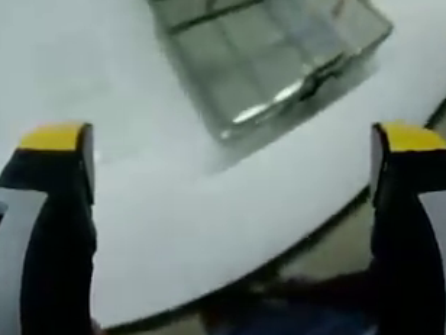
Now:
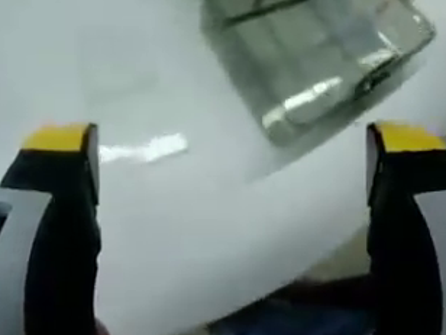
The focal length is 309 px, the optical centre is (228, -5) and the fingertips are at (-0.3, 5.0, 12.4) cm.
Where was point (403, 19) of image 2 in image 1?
[359, 17]
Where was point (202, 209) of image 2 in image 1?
[153, 205]
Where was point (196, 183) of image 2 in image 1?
[147, 180]
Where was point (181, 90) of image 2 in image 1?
[135, 94]
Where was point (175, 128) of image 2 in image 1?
[129, 129]
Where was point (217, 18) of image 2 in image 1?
[166, 24]
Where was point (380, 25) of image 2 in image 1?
[335, 23]
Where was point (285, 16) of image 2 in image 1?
[237, 19]
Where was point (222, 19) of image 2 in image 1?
[171, 25]
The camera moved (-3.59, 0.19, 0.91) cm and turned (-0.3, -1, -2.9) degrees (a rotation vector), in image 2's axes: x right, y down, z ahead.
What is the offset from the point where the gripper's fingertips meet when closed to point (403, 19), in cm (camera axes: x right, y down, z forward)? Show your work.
In image 1: (359, 17)
Lens distortion: too large to triangulate
Depth by eye ≈ 24.3 cm
Right of the camera ≈ 15.5 cm
Down from the camera ≈ 2.1 cm
From the fingertips = (right, down, depth) - fingertips = (15.5, 2.1, 24.3) - (-0.3, 5.0, 12.4) = (15.8, -2.9, 11.9) cm
Between the fingers? no
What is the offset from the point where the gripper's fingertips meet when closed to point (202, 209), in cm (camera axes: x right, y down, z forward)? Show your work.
In image 1: (153, 205)
Lens distortion: too large to triangulate
Depth by eye ≈ 14.9 cm
Right of the camera ≈ -1.6 cm
Down from the camera ≈ 12.6 cm
From the fingertips = (right, down, depth) - fingertips = (-1.6, 12.6, 14.9) - (-0.3, 5.0, 12.4) = (-1.3, 7.6, 2.5) cm
Between the fingers? no
